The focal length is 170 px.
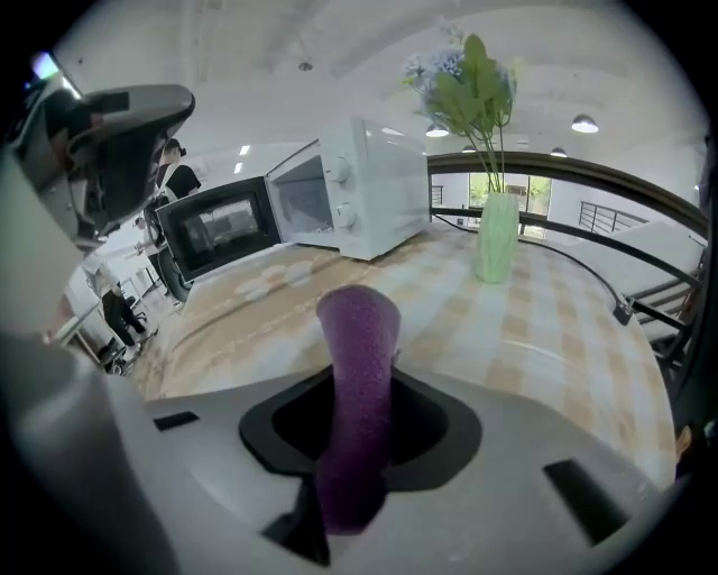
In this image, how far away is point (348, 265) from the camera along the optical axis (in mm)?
326

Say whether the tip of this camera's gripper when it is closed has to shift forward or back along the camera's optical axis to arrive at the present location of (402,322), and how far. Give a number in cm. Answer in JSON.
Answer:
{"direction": "forward", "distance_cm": 6.7}

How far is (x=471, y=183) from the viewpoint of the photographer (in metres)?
4.522

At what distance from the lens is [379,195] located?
266 millimetres

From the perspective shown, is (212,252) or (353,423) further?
(212,252)

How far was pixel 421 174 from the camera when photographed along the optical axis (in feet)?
1.202

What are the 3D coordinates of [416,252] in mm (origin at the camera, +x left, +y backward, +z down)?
(-116, -347, -63)

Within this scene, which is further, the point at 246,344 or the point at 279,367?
the point at 246,344

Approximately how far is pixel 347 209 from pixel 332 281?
0.397ft

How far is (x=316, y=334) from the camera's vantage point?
173 mm

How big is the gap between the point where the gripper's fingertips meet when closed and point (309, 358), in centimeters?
6.1

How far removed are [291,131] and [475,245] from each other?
4.035 m

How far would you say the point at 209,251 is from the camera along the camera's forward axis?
399mm

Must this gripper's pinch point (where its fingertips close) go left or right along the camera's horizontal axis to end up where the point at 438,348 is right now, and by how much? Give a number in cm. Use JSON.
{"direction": "right", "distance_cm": 7.5}

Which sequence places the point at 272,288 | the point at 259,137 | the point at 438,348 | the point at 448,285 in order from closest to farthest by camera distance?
the point at 438,348 < the point at 448,285 < the point at 272,288 < the point at 259,137

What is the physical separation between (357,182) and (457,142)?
6.221m

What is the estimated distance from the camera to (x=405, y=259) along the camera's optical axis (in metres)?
0.317

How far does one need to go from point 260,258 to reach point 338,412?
1.654 ft

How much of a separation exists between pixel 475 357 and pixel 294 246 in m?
0.543

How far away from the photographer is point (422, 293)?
0.706 ft

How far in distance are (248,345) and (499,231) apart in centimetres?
33.2

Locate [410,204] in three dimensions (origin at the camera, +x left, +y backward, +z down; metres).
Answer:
(-0.108, -0.354, -0.173)

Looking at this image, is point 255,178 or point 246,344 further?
point 255,178

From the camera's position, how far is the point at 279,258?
16.89 inches

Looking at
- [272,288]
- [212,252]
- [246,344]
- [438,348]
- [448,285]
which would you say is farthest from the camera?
[212,252]

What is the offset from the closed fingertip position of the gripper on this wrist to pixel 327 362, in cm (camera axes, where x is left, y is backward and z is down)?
(2.5, -3.4, 2.0)

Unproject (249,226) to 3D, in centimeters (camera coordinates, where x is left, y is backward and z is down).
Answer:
(36.2, -46.7, -17.7)
